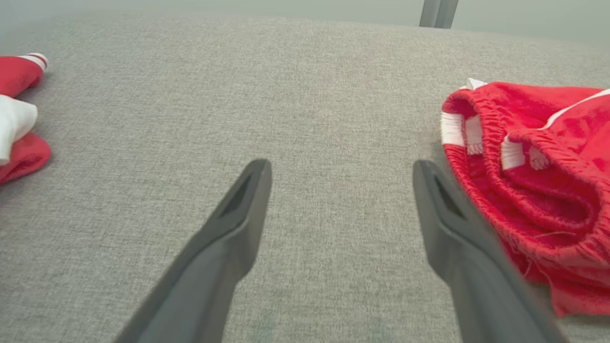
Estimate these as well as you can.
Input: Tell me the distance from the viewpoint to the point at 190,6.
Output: Roughly 68.8cm
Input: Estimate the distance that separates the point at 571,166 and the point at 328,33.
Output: Roughly 26.3cm
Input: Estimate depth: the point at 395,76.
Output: Roughly 28.2cm
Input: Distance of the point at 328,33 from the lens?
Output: Roughly 34.7cm
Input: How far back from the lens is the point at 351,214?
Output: Roughly 18.6cm
